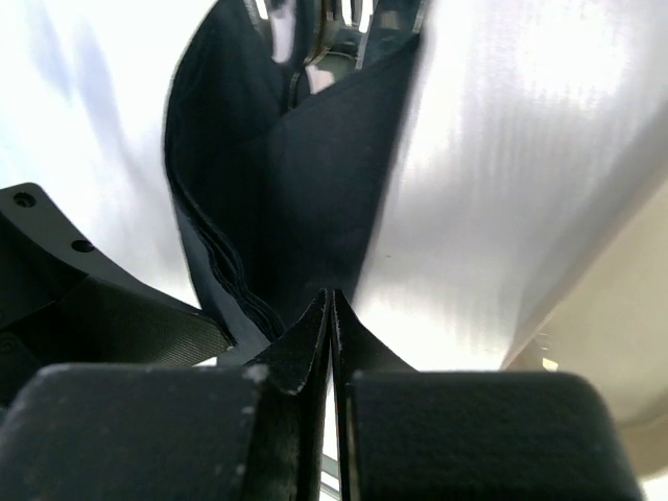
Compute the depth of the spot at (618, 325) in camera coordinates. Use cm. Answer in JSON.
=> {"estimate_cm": 11.9}
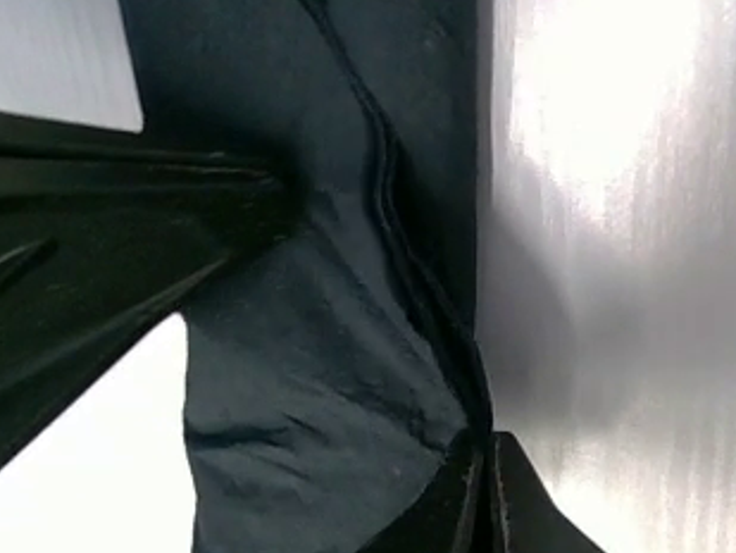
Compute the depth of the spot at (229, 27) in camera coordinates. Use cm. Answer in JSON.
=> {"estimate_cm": 15.3}
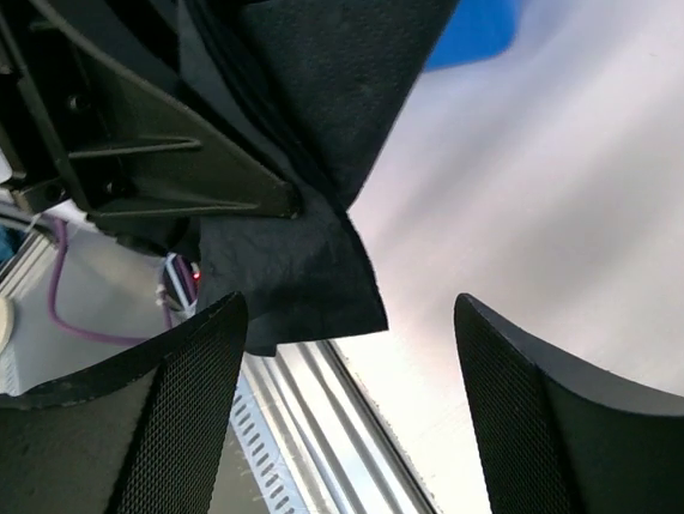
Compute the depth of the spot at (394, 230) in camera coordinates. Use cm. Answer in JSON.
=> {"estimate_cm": 43.9}
